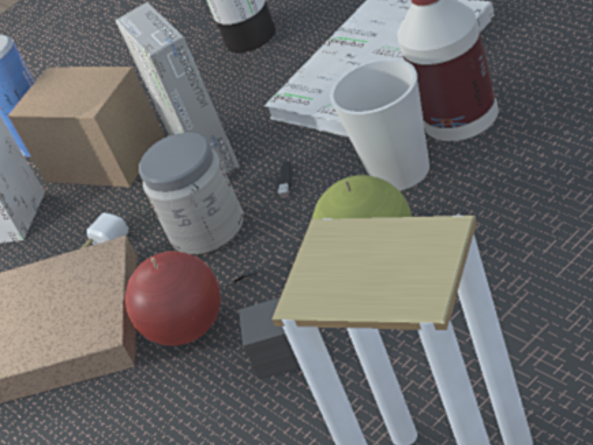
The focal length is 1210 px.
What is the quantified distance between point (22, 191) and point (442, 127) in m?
0.431

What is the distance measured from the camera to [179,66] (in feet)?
3.673

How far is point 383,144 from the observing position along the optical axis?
1.063m

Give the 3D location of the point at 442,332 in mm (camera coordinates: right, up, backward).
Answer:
(81, -61, -685)

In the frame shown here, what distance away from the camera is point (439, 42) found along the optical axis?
1067 millimetres

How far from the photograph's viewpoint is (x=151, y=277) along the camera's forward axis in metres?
1.002

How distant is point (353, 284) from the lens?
2.358ft

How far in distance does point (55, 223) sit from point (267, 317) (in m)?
0.351

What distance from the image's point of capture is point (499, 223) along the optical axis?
103.7cm

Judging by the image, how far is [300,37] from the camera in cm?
134.7

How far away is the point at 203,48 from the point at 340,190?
1.460 ft

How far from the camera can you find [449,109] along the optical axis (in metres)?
1.111

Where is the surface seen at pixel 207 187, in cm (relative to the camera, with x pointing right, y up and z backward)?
(-7.9, 3.1, -107.8)

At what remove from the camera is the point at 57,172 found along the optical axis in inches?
50.01

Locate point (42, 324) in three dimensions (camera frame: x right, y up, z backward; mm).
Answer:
(-227, -91, -1071)
